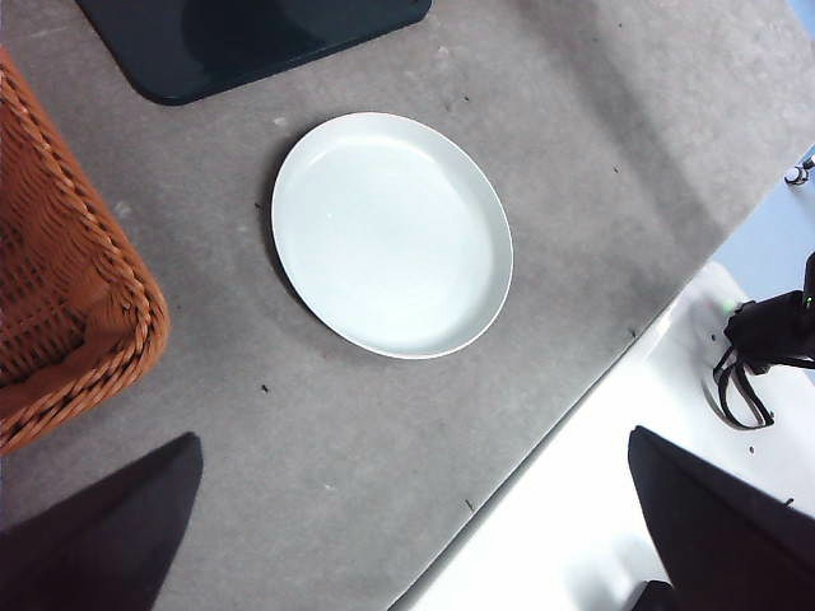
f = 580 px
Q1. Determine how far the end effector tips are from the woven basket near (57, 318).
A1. about 27 centimetres

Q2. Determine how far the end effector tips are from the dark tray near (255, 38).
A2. about 38 centimetres

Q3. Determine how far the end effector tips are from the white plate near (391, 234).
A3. about 31 centimetres

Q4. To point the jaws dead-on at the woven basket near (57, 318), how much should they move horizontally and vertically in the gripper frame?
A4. 19 centimetres left and 4 centimetres down

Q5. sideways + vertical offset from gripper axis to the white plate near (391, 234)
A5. 2 centimetres left and 3 centimetres down

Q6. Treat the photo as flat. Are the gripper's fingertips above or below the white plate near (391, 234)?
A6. below

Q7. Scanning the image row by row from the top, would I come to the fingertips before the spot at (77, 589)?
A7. yes

